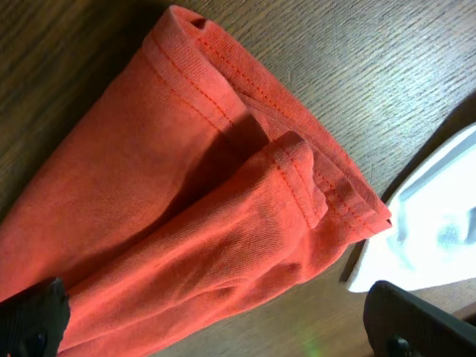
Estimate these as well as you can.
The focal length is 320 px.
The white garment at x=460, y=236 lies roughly 7 in from the fingertips.
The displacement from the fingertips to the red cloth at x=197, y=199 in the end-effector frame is 0 in to the left, 0 in up and 2 in forward.
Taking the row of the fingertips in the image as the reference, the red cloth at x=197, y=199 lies above it.
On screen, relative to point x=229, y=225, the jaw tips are lower.
